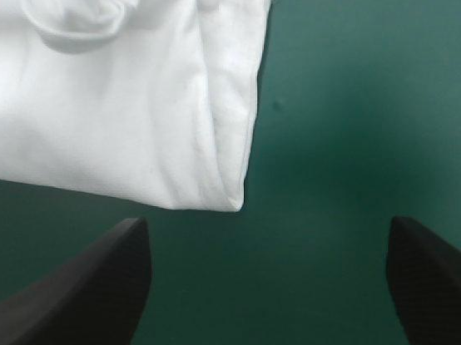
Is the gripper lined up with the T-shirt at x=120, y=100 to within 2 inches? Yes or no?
no
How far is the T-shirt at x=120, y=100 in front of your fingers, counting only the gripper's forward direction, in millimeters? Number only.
84
